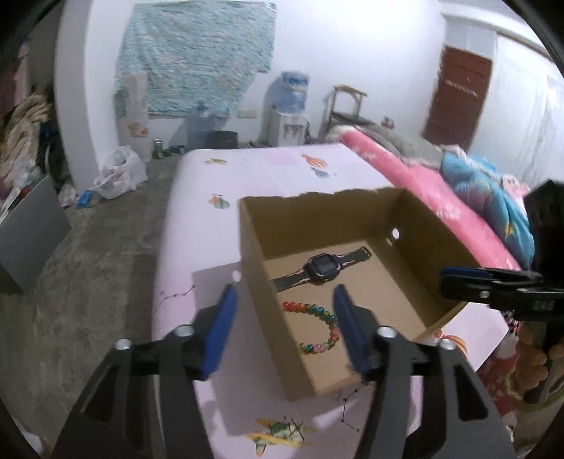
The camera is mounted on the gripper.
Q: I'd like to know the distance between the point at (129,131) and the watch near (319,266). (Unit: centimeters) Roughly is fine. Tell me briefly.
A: Somewhere around 176 centimetres.
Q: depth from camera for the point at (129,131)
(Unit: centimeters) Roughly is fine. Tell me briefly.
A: Around 122 centimetres.
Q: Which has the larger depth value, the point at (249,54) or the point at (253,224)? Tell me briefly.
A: The point at (249,54) is further.
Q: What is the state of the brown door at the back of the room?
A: It is shut.
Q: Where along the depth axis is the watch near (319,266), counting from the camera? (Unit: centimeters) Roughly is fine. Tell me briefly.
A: Somewhere near 30 centimetres.
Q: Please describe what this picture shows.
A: Robotic or hand-held grippers are positioned around an open box holding a few small items on a patterned table in a lived-in room.
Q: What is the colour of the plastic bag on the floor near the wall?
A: White.
